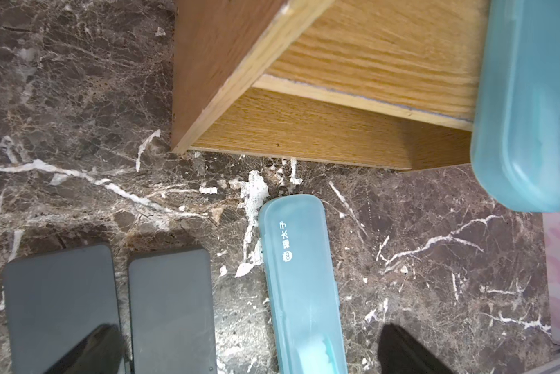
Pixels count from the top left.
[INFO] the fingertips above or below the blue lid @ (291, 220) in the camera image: below
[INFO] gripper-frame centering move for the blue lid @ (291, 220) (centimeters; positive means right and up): (+5, -7)
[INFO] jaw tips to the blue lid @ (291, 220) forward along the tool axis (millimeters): 178
